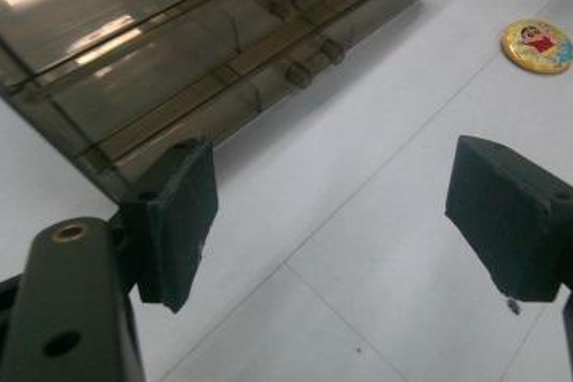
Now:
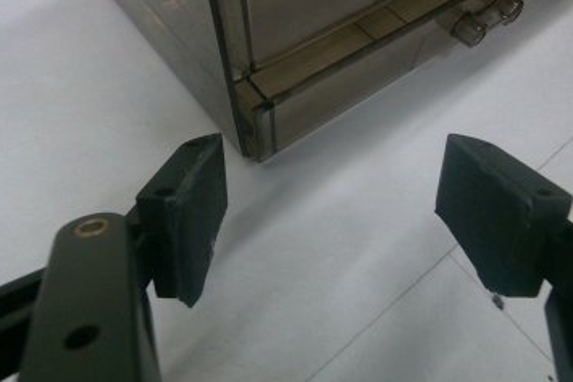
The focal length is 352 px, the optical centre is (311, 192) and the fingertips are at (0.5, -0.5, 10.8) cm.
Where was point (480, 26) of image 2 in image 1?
[307, 72]
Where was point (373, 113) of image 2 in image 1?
[230, 152]
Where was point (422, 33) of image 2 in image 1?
[255, 84]
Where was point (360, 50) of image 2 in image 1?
[206, 101]
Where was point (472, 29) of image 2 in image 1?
[300, 75]
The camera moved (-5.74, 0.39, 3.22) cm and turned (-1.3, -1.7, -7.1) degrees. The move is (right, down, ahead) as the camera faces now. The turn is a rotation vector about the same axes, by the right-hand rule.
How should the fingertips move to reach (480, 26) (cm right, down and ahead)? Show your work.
In image 1: (307, 72)
Lens distortion: small
With the camera's turn undone = (307, 72) rotated by (1.3, 1.7, 7.1) degrees = (333, 64)
Disparity in x = 333 - 480 = -147 px
Pixels from centre = 333 - 311 = 22 px
Depth = (focal length * move right - pixels from centre * move ahead) / disparity = (352 * (-5.74) - 22 * 3.22) / (-147) = (-2020.48 - 70.84) / (-147) = -2091.32 / (-147) = 14.2 cm
Right of the camera = (x - centre x) * depth / focal length = (480 - 311) * 14.2 / 352 = 6.8 cm
Down from the camera = (y - centre y) * depth / focal length = (26 - 192) * 14.2 / 352 = -6.7 cm
Offset = (right, down, depth) - fingertips = (6.8, -6.7, 14.2) - (0.5, -0.5, 10.8) = (6.3, -6.2, 3.4) cm
Is that point where the fingertips would close? no
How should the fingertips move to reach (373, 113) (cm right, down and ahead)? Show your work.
In image 1: (230, 152)
Lens distortion: small
With the camera's turn undone = (230, 152) rotated by (1.3, 1.7, 7.1) degrees = (247, 135)
Disparity in x = 247 - 373 = -126 px
Pixels from centre = 247 - 311 = -64 px
Depth = (focal length * move right - pixels from centre * move ahead) / disparity = (352 * (-5.74) - (-64) * 3.22) / (-126) = (-2020.48 - (-206.08)) / (-126) = -1814.4 / (-126) = 14.4 cm
Right of the camera = (x - centre x) * depth / focal length = (373 - 311) * 14.4 / 352 = 2.5 cm
Down from the camera = (y - centre y) * depth / focal length = (113 - 192) * 14.4 / 352 = -3.2 cm
Offset = (right, down, depth) - fingertips = (2.5, -3.2, 14.4) - (0.5, -0.5, 10.8) = (2.0, -2.7, 3.6) cm
Is that point where the fingertips would close? no
